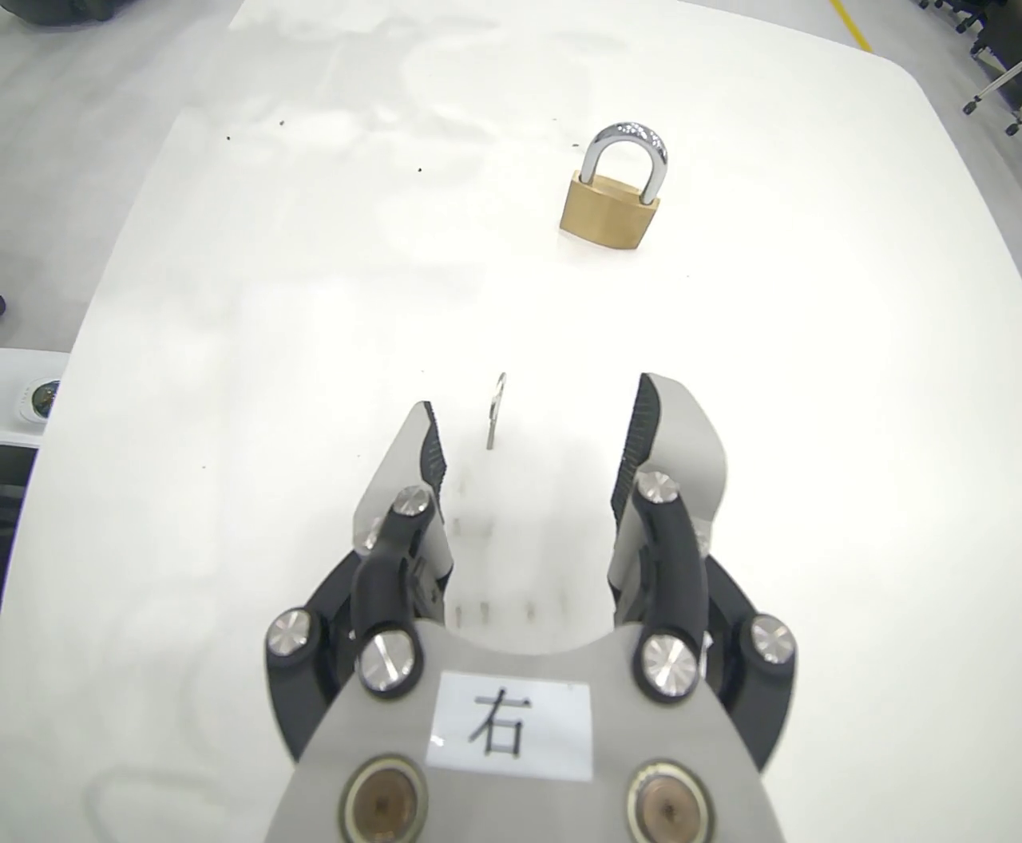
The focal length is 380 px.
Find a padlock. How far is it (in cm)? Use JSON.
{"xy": [610, 207], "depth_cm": 19.1}
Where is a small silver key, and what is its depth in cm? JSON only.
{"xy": [494, 406], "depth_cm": 17.1}
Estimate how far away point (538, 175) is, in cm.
22.2
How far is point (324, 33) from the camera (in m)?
0.256
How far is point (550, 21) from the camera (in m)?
0.277
